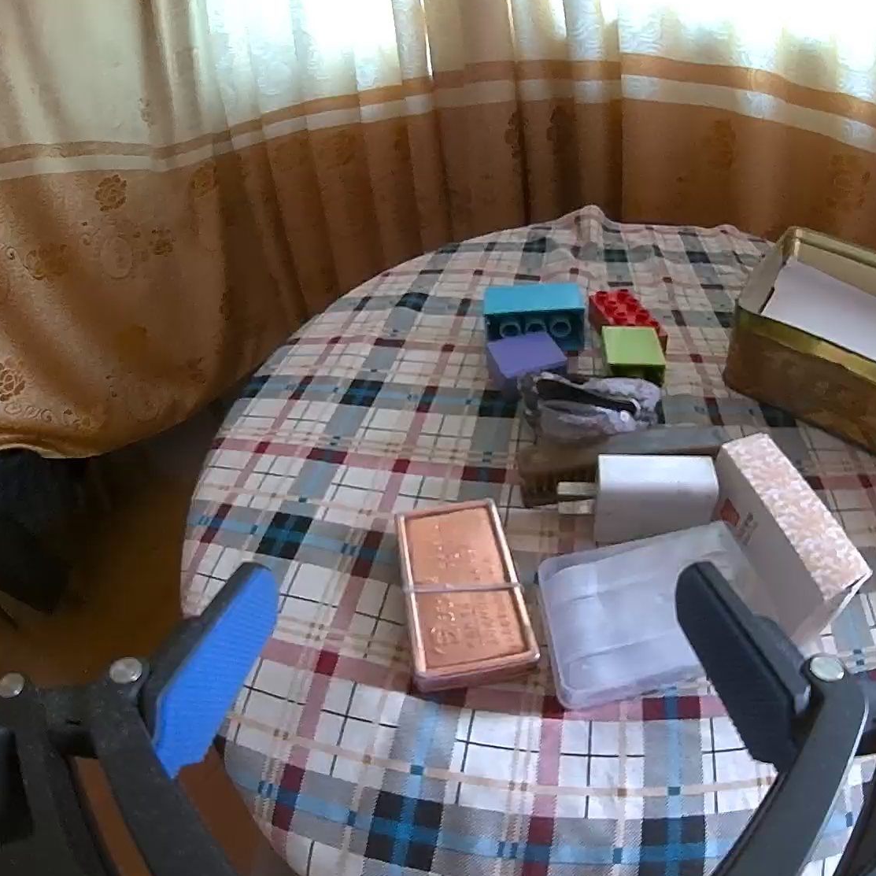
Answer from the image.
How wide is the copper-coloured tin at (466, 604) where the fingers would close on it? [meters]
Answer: Around 0.042 meters across.
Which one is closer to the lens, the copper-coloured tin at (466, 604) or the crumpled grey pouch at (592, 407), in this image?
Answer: The copper-coloured tin is closest.
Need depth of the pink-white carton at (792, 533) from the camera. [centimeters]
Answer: Somewhere near 13.8 centimeters.
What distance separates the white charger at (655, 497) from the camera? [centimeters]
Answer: Approximately 17.1 centimeters.
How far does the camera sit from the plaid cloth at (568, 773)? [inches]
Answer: 4.8 inches from the camera.
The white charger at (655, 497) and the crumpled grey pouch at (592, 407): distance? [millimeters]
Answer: Roughly 56 millimeters in a straight line.
